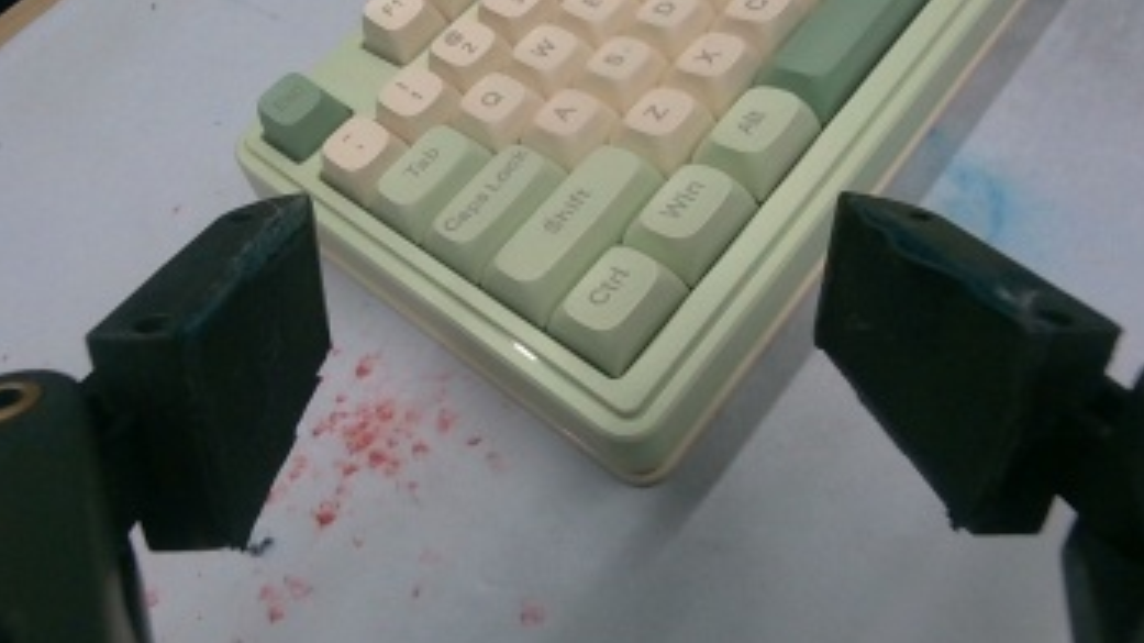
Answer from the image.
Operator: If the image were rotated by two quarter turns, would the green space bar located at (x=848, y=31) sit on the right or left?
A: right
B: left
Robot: B
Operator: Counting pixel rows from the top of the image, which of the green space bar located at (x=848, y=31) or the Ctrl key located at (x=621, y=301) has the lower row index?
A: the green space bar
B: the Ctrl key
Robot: A
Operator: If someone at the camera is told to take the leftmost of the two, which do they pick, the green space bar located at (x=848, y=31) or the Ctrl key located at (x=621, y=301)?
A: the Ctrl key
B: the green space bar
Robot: A
